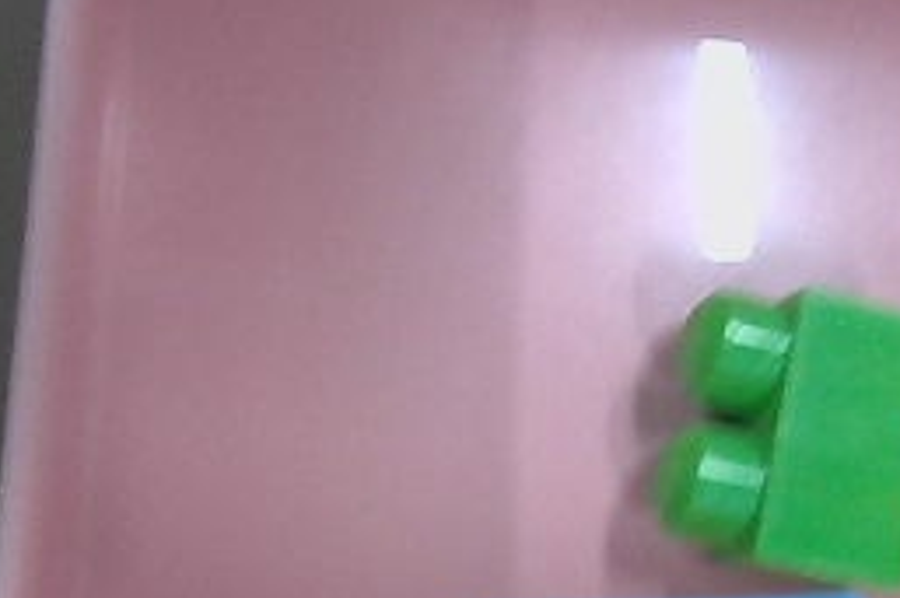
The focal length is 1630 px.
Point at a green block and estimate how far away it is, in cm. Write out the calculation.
Location: (807, 473)
Edge pixels: (775, 569), (826, 293)
Apparent size = sqrt((826 - 775)^2 + (569 - 293)^2) = 281 px
True size: about 6.6 cm
Depth = focal length * true size / apparent size = 1630 * 6.6 / 281 = 38.3 cm
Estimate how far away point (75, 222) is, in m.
0.311
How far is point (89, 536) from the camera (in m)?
0.369
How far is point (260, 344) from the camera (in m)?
0.385
